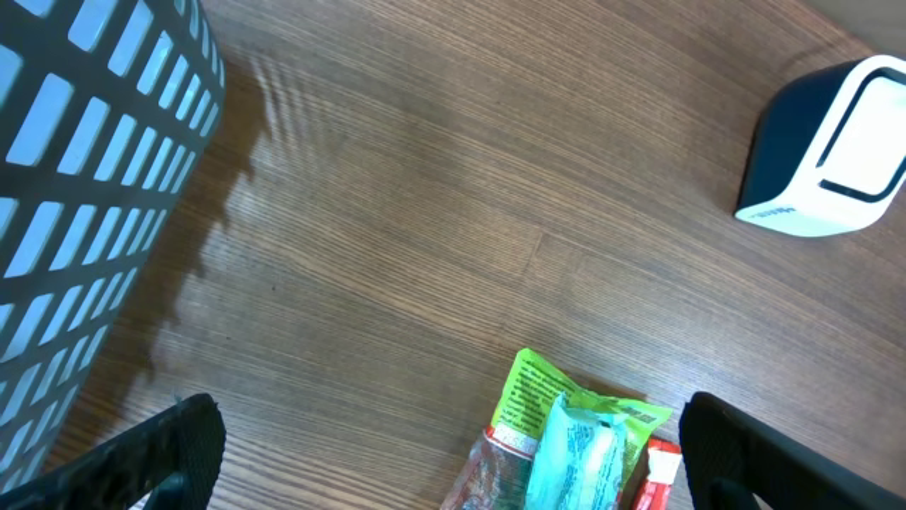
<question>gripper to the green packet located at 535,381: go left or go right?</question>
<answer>The answer is right.</answer>
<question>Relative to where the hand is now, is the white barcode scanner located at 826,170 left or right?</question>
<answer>Should be right.</answer>
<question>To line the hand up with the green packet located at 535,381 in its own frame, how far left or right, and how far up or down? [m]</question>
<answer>The gripper should go 0.059 m right and 0.158 m down.</answer>
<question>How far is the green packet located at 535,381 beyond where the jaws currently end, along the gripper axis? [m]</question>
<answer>0.191 m in the pointing direction.</answer>
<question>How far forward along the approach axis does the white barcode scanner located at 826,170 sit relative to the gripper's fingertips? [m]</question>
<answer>0.247 m.</answer>
